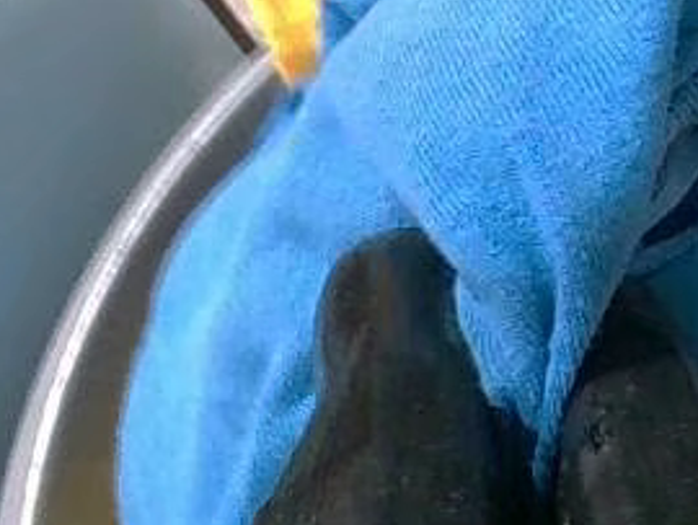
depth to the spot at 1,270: 32.0 cm
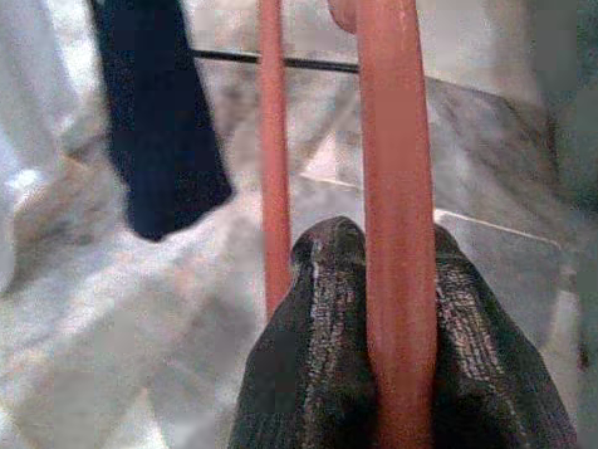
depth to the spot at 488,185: 89.7 cm
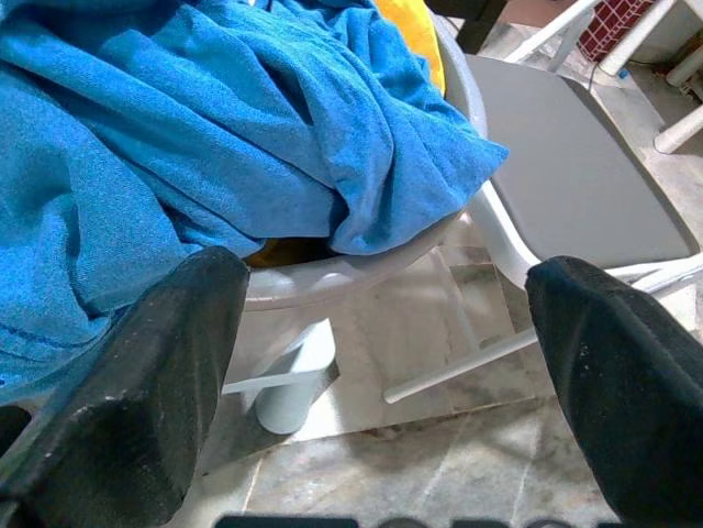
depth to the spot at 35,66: 11.6 cm
